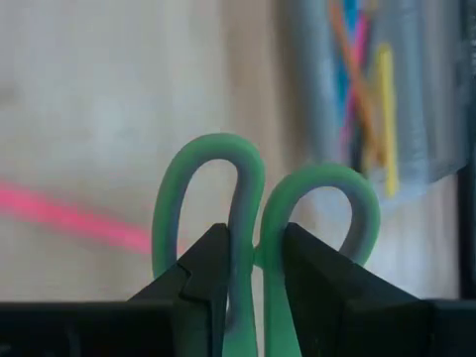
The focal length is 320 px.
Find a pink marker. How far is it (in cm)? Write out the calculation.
Pixel: (23, 201)
Edge pixels: (20, 218), (29, 190)
Span in the image = √((29 − 20)² + (218 − 190)²) = 29 px
Physical span ≈ 1.3 cm
Distance from the camera = focal length × physical span ÷ span in the image = 320 × 1.3 ÷ 29 = 14.3 cm
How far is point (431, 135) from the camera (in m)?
0.39
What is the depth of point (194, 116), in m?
0.19
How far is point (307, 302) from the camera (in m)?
0.07
